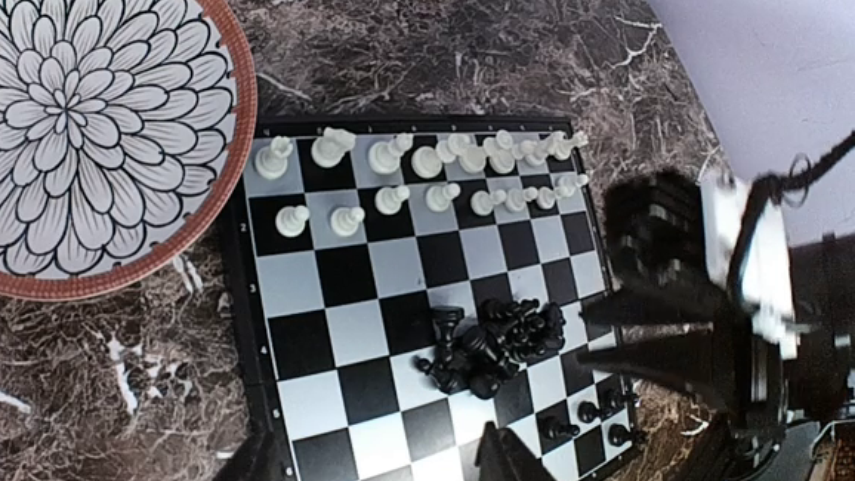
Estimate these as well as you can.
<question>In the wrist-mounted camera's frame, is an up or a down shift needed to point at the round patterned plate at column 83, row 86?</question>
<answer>Up, in its own frame.</answer>
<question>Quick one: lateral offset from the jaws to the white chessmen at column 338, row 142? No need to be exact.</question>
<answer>Something like 20 millimeters left.</answer>
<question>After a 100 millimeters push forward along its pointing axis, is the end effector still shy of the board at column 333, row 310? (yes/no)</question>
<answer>yes</answer>
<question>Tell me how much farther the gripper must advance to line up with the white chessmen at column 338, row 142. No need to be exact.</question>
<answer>About 188 millimeters.</answer>
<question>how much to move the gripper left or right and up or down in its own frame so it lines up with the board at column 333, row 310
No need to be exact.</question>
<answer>Go 22 millimeters left and 80 millimeters down.</answer>
